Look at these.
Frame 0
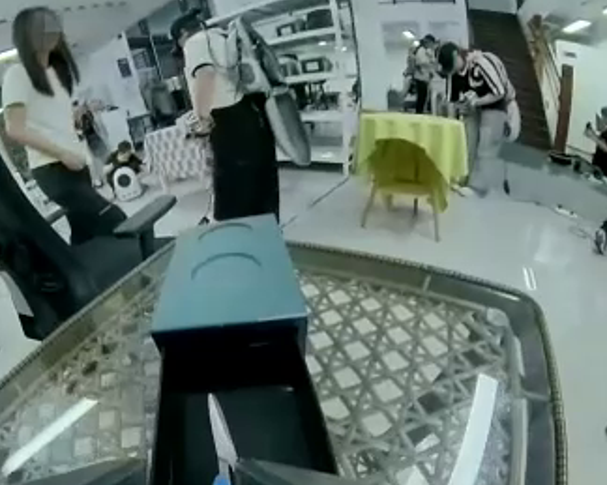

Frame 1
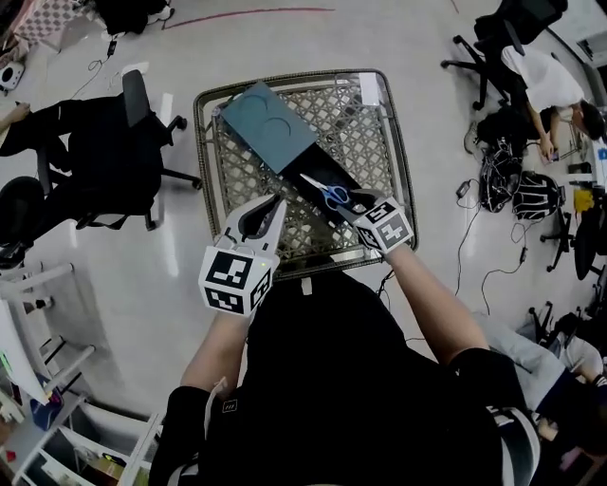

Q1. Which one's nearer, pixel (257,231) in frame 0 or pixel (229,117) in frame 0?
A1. Pixel (257,231) in frame 0.

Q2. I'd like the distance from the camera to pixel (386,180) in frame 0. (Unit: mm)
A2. 2169 millimetres.

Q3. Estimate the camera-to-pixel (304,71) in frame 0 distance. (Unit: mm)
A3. 3054 millimetres.

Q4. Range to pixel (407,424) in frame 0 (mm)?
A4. 240 millimetres.

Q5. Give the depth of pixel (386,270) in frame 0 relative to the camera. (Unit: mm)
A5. 441 millimetres.

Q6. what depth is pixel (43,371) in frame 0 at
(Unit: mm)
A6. 244 millimetres.

